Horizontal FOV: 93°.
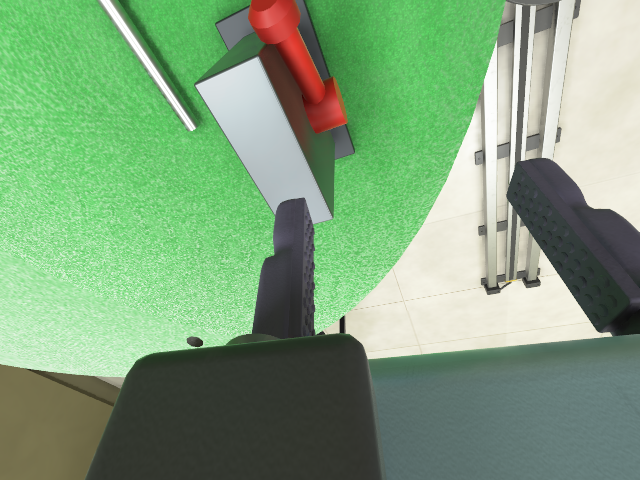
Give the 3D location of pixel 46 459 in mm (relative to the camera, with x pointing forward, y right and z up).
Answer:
(2481, -2218, -1780)

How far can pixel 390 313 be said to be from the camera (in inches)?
80.08

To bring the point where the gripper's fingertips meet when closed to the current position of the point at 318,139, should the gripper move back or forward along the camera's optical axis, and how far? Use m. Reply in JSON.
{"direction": "forward", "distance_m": 0.175}

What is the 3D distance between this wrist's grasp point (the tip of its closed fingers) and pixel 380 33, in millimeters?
280

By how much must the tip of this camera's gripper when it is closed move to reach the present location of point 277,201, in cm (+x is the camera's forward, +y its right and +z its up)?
(14.6, -3.3, 2.2)

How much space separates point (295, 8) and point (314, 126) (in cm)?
9.8

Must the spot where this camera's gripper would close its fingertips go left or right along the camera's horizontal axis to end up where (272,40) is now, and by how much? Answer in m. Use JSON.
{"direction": "left", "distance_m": 0.027}

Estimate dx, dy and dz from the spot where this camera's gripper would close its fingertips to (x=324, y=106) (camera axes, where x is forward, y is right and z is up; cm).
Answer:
(14.8, 0.7, 10.5)

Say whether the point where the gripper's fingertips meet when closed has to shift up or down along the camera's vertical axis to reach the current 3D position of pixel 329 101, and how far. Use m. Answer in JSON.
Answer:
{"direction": "up", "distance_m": 0.109}

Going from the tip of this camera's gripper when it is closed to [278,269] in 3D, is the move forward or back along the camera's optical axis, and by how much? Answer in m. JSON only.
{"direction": "back", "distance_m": 0.028}

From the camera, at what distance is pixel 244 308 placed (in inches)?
25.95

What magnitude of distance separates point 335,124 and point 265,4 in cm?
11.3

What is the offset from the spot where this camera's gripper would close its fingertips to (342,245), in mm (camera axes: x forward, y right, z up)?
(397, 41, -20)

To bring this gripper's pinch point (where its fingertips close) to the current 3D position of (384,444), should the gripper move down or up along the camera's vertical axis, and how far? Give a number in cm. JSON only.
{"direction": "down", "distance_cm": 4.2}

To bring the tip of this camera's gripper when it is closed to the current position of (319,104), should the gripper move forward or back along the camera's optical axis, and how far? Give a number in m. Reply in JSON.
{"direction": "forward", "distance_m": 0.148}

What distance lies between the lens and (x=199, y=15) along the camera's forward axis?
0.994ft

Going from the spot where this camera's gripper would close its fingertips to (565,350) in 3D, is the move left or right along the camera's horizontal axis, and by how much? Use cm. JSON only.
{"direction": "right", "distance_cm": 4.4}

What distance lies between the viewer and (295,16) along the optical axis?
0.631ft

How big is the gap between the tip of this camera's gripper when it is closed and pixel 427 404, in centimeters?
8.2

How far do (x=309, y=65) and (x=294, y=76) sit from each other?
0.56 inches
